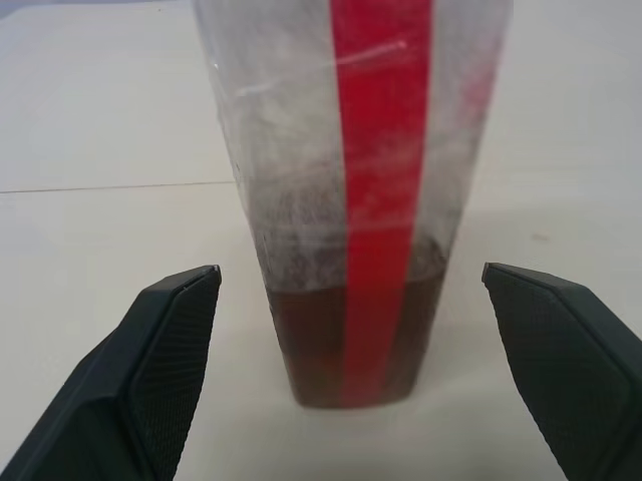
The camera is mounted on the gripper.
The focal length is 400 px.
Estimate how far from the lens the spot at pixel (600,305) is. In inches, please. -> About 2.8 in.
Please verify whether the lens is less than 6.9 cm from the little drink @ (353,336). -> No.
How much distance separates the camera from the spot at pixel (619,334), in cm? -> About 6.4 cm.
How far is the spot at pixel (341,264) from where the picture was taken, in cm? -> About 9.4 cm.
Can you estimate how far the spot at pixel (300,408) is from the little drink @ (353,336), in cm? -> About 3.4 cm.
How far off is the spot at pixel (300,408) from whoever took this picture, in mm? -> About 119 mm.
